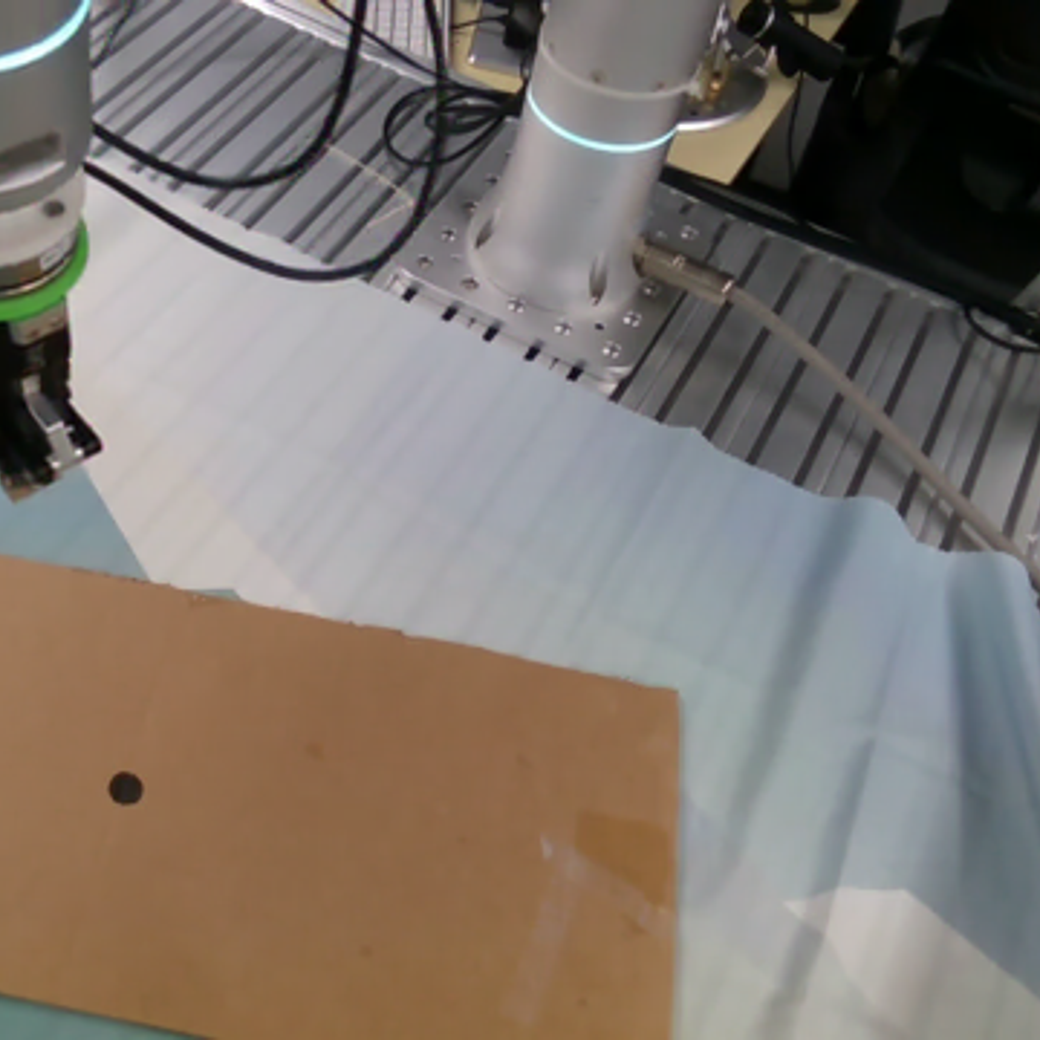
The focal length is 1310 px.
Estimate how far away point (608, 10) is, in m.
0.938
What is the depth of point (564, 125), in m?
1.018
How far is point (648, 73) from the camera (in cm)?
96.6
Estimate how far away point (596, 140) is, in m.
1.014
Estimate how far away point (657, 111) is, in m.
0.998
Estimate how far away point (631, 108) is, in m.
0.989
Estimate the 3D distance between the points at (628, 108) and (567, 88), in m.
0.048
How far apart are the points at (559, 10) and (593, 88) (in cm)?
6.3
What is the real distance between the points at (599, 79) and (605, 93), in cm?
1.2
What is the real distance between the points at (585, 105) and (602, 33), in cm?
6.0
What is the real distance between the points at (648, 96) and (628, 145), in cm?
4.4
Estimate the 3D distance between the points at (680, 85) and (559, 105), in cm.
9.1
